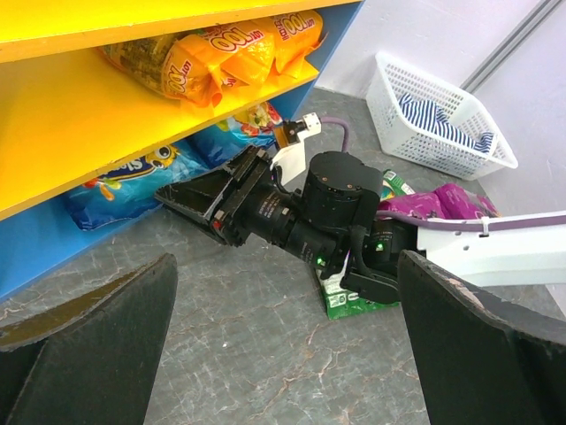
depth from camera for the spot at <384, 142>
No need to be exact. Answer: about 32 in
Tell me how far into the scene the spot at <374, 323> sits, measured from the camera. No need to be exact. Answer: about 21 in
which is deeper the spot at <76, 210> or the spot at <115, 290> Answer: the spot at <76, 210>
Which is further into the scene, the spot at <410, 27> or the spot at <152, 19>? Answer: the spot at <410, 27>
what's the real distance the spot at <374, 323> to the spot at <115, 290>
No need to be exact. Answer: about 19 in
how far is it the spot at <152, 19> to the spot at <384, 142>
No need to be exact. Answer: about 25 in
